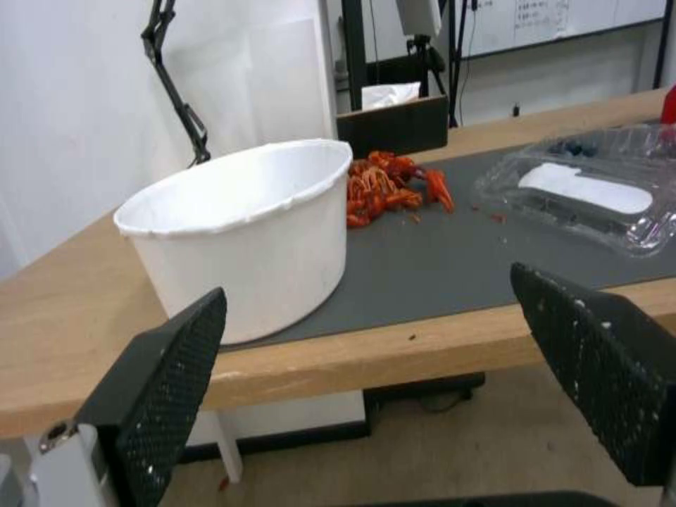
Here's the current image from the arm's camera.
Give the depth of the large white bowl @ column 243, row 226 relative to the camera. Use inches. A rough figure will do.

10 in.

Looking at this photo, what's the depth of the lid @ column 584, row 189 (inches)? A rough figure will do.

14 in.

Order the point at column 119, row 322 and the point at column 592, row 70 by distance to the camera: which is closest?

The point at column 119, row 322.

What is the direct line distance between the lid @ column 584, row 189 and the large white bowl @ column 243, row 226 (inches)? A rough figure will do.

14 in.

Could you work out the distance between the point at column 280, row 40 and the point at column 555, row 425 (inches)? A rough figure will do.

46 in.

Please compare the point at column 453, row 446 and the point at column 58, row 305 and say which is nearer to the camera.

The point at column 58, row 305.

